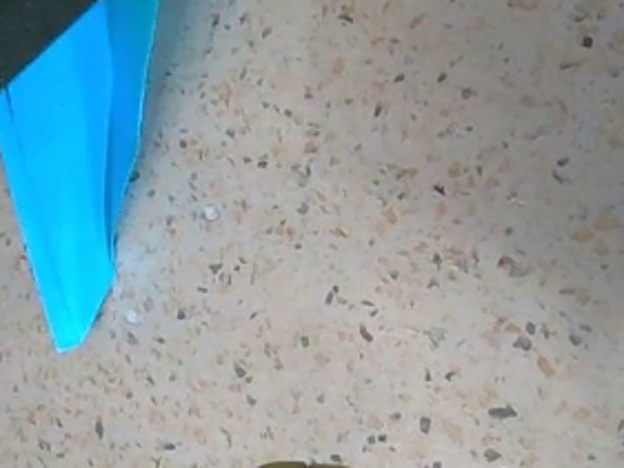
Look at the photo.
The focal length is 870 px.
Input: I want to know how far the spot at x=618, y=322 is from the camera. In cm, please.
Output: 15.7 cm
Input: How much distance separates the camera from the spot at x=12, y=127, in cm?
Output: 19.8 cm
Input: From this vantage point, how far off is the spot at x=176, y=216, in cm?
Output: 22.4 cm
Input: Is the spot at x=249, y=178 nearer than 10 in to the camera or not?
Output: yes
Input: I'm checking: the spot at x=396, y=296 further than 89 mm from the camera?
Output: yes
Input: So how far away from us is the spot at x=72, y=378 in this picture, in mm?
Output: 255 mm
